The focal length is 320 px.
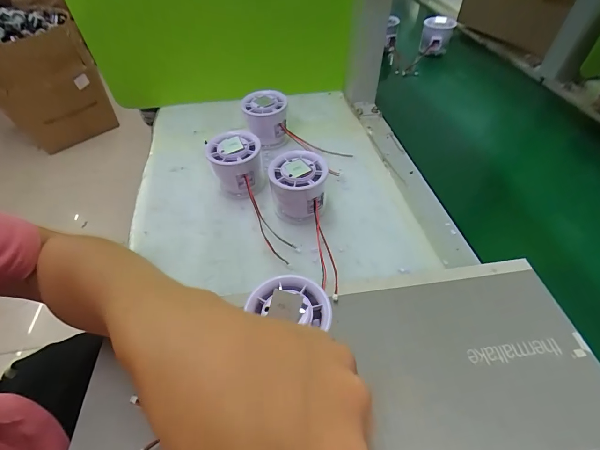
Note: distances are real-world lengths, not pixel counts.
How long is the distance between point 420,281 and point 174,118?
0.411 metres

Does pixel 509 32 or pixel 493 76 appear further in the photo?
pixel 509 32

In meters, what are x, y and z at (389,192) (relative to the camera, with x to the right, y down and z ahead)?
(0.102, -0.037, 0.368)

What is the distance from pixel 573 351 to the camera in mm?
233

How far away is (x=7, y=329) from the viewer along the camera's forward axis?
1.100 meters

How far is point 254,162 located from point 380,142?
0.611ft

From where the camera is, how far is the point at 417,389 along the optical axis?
0.725ft

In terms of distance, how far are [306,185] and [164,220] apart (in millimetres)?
165

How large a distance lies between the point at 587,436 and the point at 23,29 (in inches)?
81.18

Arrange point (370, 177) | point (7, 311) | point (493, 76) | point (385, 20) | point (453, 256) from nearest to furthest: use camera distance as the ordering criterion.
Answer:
point (453, 256) < point (370, 177) < point (385, 20) < point (493, 76) < point (7, 311)

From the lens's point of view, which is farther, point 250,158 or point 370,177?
point 370,177

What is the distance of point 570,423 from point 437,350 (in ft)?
0.278

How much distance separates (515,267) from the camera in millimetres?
280

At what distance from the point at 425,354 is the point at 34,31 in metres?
1.945

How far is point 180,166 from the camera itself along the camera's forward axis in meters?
0.399

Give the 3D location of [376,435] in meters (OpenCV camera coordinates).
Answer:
(0.049, 0.135, 0.205)

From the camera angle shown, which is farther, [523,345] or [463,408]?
[523,345]

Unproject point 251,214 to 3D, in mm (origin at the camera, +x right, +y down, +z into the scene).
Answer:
(-52, -11, 340)

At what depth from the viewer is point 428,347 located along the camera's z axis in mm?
241

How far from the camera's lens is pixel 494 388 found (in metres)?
0.221

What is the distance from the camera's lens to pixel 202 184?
1.214 ft

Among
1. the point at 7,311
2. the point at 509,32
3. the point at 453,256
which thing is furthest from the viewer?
the point at 7,311

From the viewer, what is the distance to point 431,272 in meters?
0.286
